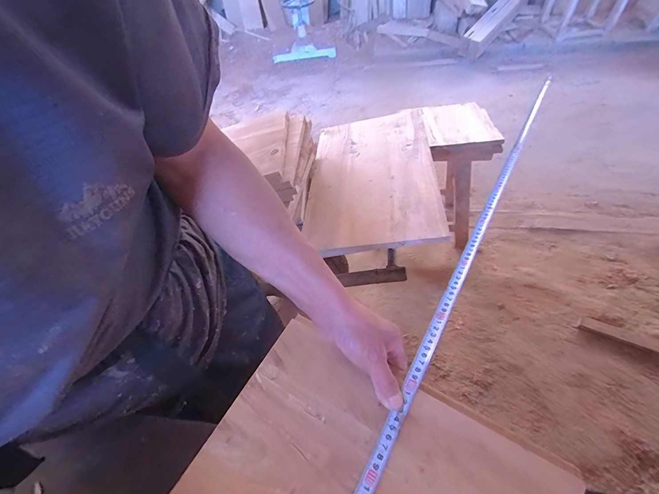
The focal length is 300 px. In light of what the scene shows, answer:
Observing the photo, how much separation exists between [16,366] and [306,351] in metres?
0.264

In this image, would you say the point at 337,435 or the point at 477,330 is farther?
the point at 477,330

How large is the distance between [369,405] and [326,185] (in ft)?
1.714

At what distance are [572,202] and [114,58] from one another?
2121 mm

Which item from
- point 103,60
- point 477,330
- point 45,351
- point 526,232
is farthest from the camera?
point 526,232

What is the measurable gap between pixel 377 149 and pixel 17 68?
0.725 metres

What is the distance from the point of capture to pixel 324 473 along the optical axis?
1.012ft

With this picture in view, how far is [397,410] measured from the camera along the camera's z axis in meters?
0.333

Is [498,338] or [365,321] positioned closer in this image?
[365,321]

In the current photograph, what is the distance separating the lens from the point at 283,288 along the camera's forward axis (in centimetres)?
35.4

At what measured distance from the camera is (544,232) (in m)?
1.531

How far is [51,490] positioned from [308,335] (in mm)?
325

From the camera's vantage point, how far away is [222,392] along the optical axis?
19.26 inches

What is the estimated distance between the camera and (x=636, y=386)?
3.356 feet

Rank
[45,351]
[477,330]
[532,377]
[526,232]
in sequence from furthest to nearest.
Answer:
[526,232] > [477,330] > [532,377] > [45,351]

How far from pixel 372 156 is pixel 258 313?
0.485m

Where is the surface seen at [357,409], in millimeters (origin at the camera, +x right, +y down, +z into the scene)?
(31, 182, 339)

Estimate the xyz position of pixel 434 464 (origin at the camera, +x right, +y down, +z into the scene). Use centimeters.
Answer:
(10.6, 21.8, 30.4)

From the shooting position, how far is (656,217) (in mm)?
1505

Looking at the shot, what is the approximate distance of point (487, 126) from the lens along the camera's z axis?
1.157m

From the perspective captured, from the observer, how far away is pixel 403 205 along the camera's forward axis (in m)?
0.628

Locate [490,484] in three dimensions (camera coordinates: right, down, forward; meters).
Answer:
(0.154, 0.227, 0.289)
